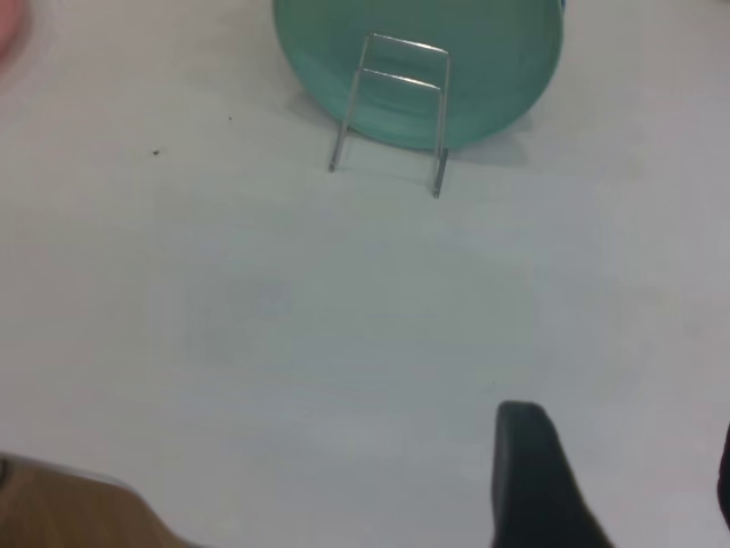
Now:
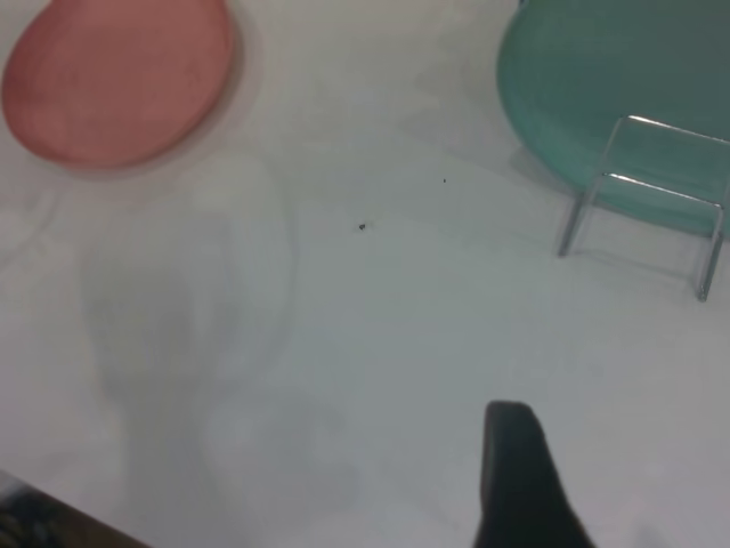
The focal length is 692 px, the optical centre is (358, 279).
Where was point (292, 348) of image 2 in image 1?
[94, 250]
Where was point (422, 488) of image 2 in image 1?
[226, 348]
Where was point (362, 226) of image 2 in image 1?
[155, 152]
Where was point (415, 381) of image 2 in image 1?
[215, 268]
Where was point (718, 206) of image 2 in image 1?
[441, 128]
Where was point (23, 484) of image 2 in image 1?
out of view
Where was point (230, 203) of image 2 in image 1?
[23, 133]
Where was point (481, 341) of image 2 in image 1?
[271, 235]
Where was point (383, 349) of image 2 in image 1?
[184, 245]
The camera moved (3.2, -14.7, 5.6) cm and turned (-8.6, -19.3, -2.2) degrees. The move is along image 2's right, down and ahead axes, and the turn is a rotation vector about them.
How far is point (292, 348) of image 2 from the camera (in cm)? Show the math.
In image 1: (94, 250)
Lens distortion: small
With the camera's turn undone = (94, 250) rotated by (8.6, 19.3, 2.2) degrees = (340, 144)
Disparity in y = 144 - 348 = -204 px
Pixels from centre = 144 - 279 = -135 px
Depth = (focal length × move down - pixels from centre × move ahead) / disparity = (692 × (-14.7) - (-135) × 5.6) / (-204) = (-10172.4 - (-756)) / (-204) = -9416.4 / (-204) = 46.2 cm
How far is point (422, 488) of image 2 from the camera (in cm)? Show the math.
In image 1: (226, 348)
Lens distortion: small
With the camera's turn undone = (226, 348) rotated by (8.6, 19.3, 2.2) degrees = (461, 242)
Disparity in y = 242 - 488 = -246 px
Pixels from centre = 242 - 279 = -37 px
Depth = (focal length × move down - pixels from centre × move ahead) / disparity = (692 × (-14.7) - (-37) × 5.6) / (-246) = (-10172.4 - (-207.2)) / (-246) = -9965.2 / (-246) = 40.5 cm
